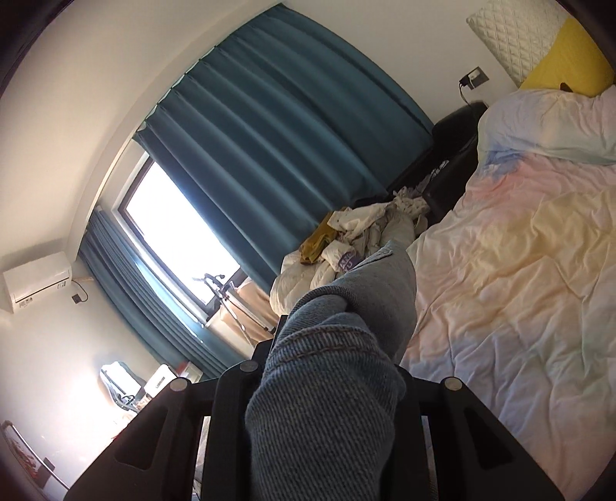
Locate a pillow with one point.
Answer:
(550,123)

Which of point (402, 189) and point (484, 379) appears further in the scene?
point (402, 189)

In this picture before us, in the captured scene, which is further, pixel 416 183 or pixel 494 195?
pixel 416 183

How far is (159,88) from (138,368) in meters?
2.310

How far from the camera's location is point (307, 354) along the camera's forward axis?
0.215 ft

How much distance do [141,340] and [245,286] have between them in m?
1.273

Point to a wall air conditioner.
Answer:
(36, 279)

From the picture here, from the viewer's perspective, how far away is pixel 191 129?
53.56 inches

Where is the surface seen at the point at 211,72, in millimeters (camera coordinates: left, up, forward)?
(766, 1408, 1237)

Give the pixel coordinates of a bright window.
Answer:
(173, 224)

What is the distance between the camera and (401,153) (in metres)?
1.464

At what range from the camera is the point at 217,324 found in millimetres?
1750

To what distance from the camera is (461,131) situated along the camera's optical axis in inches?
42.54

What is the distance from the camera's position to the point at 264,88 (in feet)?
4.285

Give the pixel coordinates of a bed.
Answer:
(519, 270)

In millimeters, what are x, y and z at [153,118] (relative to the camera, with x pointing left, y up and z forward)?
(1299, 1138, 1324)

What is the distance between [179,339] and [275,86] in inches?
82.51

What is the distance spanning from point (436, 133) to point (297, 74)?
107.8 cm

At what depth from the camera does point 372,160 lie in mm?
1461

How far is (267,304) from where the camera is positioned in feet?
5.470

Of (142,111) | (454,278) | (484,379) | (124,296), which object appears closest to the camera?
(484,379)
